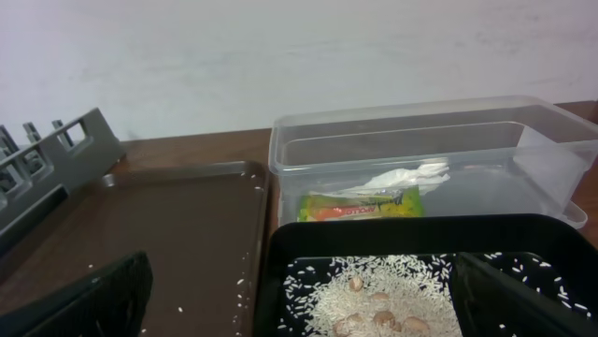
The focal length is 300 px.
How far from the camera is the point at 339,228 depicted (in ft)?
0.989

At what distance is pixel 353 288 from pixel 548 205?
23.7 cm

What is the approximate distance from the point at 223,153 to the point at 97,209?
20.8 cm

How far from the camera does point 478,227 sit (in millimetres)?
283

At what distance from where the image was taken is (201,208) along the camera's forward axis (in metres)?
0.408

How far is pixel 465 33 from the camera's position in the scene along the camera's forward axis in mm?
514

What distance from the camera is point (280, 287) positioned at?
0.285 meters

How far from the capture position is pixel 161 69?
56.3 cm

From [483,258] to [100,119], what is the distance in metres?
0.603

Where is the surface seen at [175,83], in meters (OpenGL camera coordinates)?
(-0.231, 0.158, -0.576)

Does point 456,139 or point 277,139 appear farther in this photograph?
point 456,139

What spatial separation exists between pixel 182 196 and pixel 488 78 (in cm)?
56.5

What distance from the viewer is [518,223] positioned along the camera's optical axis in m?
0.276

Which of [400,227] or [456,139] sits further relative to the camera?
[456,139]

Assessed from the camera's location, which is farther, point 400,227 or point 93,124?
point 93,124

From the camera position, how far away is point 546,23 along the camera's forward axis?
502 mm

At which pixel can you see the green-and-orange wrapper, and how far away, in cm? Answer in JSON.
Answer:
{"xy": [360, 206], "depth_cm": 32.5}

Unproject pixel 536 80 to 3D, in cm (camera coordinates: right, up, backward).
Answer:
(44.0, 15.7, -54.8)
